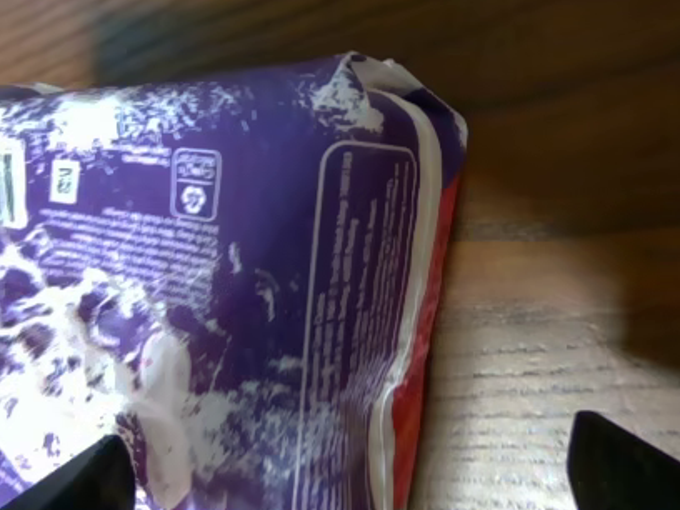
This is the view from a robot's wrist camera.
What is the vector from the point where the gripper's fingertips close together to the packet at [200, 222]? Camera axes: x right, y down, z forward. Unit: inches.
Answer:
(-0.9, -1.7, -0.2)
